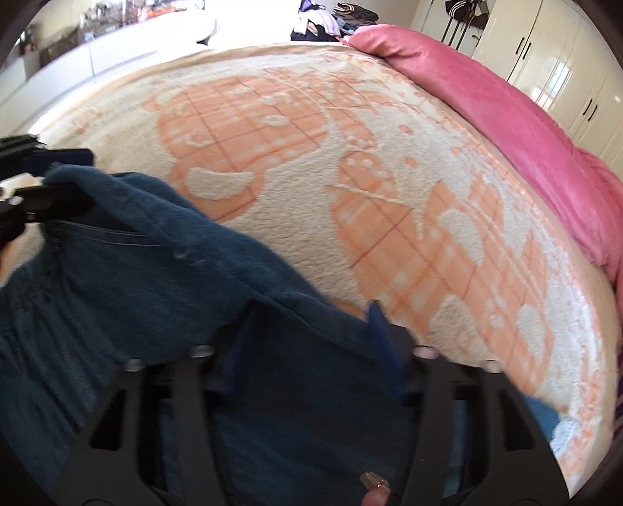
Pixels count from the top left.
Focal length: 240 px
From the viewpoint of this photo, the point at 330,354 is 0.11 meters away.
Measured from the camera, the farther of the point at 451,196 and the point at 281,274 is the point at 451,196.
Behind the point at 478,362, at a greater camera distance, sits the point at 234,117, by 0.08 meters.
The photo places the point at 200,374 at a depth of 0.06 meters.
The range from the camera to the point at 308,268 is 0.14 meters.
